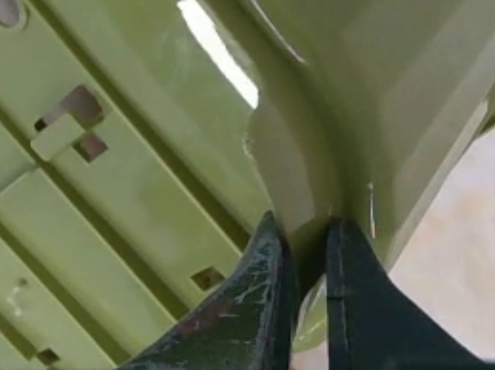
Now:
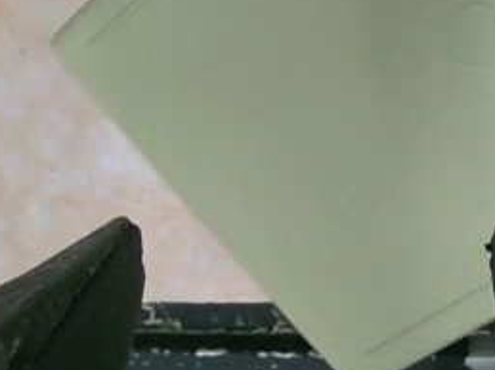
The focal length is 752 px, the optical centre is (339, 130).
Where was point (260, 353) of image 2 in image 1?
out of view
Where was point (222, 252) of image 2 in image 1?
out of view
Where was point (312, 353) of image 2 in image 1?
out of view
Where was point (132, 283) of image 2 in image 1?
on the gripper
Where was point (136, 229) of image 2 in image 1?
on the gripper
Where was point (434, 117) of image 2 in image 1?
out of view
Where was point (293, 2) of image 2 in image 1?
out of view
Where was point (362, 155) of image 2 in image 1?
out of view
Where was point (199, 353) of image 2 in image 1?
out of view
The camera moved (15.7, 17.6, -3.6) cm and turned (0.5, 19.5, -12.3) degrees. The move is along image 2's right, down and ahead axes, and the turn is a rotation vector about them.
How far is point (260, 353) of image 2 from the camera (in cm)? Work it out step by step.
Same point in image 1: out of view, so can't triangulate
Depth by eye ≈ 42.0 cm
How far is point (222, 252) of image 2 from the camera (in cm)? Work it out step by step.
Same point in image 1: out of view, so can't triangulate
Depth by eye ≈ 40.2 cm
